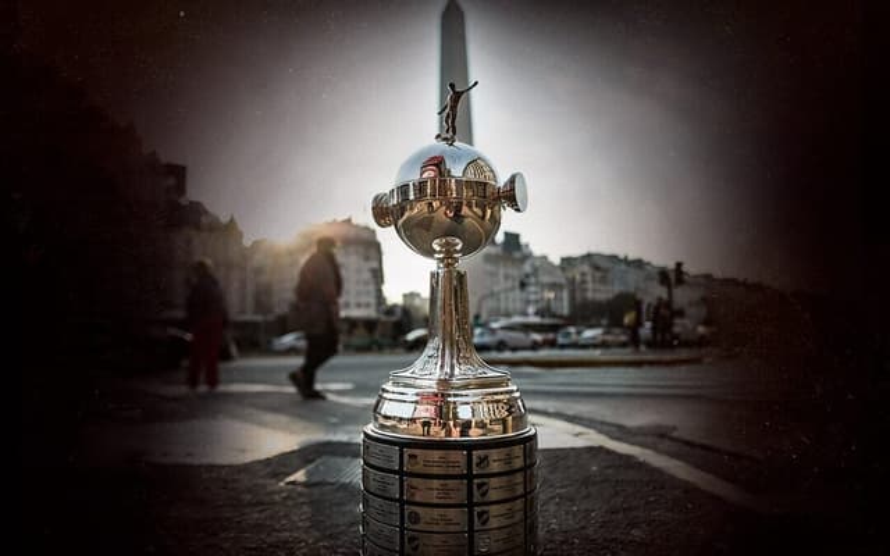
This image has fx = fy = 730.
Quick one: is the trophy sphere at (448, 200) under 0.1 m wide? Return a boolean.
false
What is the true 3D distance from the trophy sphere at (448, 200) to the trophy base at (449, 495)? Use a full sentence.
A string stretched from the trophy sphere at (448, 200) to the trophy base at (449, 495) would measure 0.53 m.
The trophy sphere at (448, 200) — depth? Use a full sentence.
The camera is separated from the trophy sphere at (448, 200) by 1.35 m.
